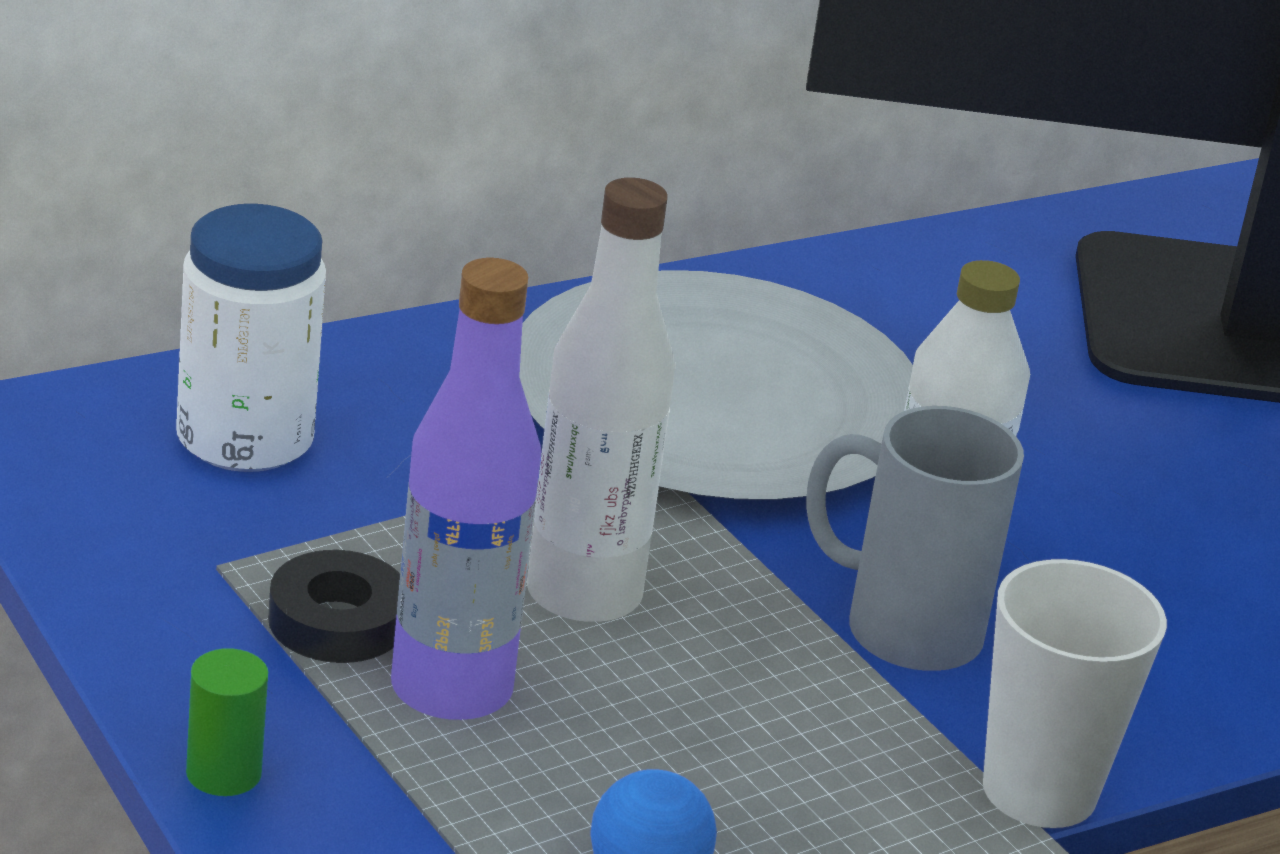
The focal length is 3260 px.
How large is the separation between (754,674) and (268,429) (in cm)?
29.2

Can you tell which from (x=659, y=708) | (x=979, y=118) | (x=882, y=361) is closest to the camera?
(x=659, y=708)

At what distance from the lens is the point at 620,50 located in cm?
212.6

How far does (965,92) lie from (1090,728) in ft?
1.679

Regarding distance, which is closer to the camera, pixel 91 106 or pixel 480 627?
pixel 480 627

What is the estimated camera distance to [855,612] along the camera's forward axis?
1.658 metres

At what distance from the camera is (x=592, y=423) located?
5.177 feet

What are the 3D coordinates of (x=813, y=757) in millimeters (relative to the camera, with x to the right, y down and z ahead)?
(84, 159, 1570)

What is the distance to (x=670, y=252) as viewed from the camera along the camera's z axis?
2.241 m

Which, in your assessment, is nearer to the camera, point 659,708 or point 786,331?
point 659,708

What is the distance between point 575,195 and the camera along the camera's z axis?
217.3 cm

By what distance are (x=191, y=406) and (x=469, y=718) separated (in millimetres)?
258

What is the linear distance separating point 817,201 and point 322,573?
758 mm

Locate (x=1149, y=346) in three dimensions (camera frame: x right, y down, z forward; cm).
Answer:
(30.1, -4.8, 192.1)

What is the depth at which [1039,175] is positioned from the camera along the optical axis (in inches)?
93.56

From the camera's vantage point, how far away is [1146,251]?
2.019 m

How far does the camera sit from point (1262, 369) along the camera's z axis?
1914 millimetres
